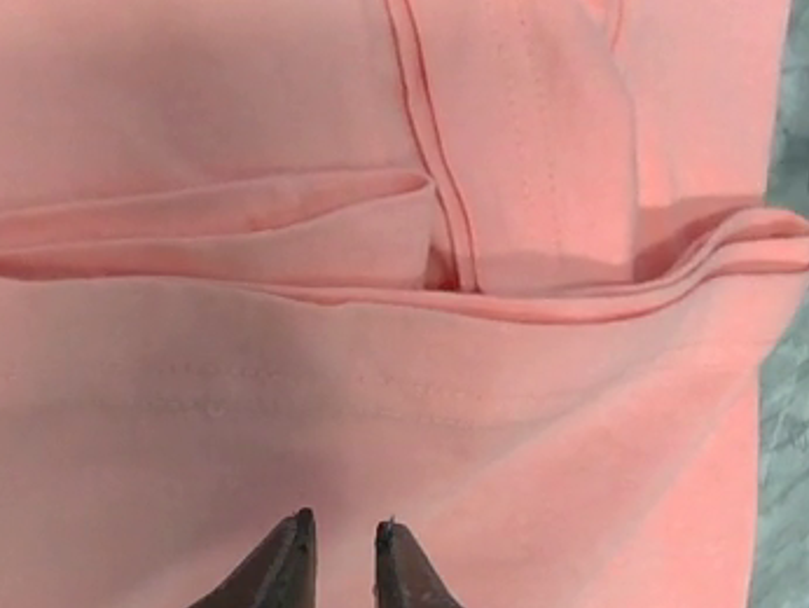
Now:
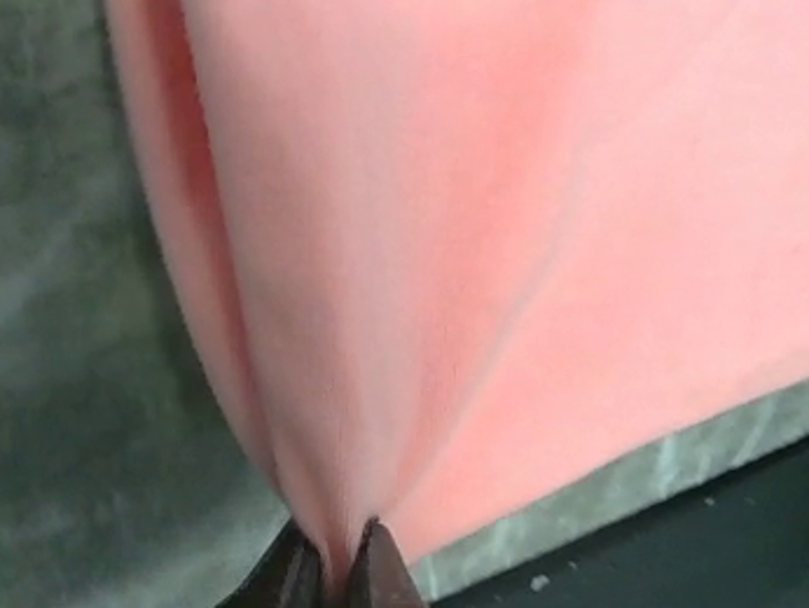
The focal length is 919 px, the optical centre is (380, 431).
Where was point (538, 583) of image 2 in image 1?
out of view
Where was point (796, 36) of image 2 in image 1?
out of view
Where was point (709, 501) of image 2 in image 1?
out of view
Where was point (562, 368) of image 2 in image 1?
out of view
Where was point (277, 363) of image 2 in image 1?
out of view
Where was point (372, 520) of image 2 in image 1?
on the gripper
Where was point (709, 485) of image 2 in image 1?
out of view
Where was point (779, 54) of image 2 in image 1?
out of view
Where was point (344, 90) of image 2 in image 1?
out of view
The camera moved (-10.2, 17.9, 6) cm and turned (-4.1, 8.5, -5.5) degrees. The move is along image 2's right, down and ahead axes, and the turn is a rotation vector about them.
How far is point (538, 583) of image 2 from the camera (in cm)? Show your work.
Same point in image 1: out of view, so can't triangulate
Estimated depth ≈ 25.1 cm
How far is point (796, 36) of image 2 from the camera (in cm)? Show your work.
Same point in image 1: out of view, so can't triangulate
Estimated depth ≈ 21.0 cm
